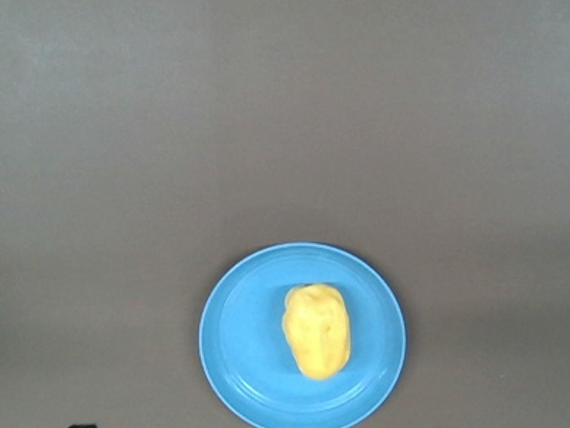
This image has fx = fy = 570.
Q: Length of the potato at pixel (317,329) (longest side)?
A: 8.8 centimeters
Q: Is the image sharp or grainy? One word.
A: Grainy
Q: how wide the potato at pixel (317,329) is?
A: 5.8 centimeters
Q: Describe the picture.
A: A lumpy yellow object sits on a round blue plate on a plain grayish-brown surface.
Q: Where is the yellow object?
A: On the blue plate
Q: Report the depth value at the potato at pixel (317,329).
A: 50.4 centimeters
